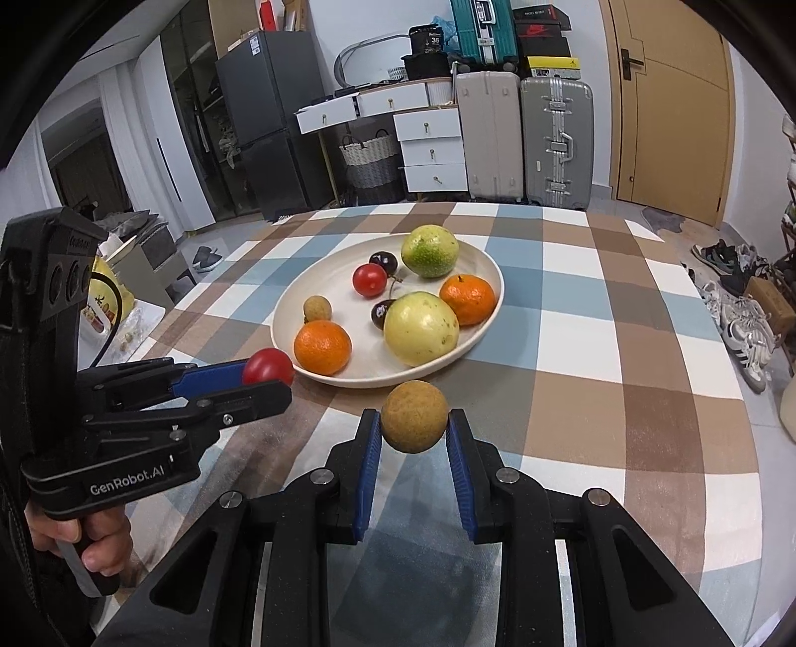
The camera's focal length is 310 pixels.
Sliding the tomato at (267, 366) toward the brown longan? Push it left or right, as the camera sees it? Answer in JSON. -> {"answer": "right"}
If this picture were rotated 180 degrees, would the brown longan end up to the left or right of the tomato at (267, 366)? Answer in JSON. -> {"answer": "left"}
